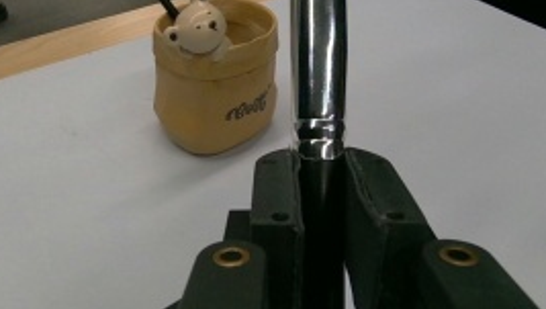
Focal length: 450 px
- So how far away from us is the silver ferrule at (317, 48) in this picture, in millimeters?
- About 88 millimeters
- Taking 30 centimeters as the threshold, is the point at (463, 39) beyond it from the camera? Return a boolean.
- True
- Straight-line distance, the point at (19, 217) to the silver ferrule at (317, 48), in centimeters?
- About 23.9 centimeters
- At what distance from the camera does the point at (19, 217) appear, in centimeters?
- About 25.9 centimeters
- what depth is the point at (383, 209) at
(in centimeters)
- About 7.5 centimeters
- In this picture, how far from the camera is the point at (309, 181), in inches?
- About 3.5 inches
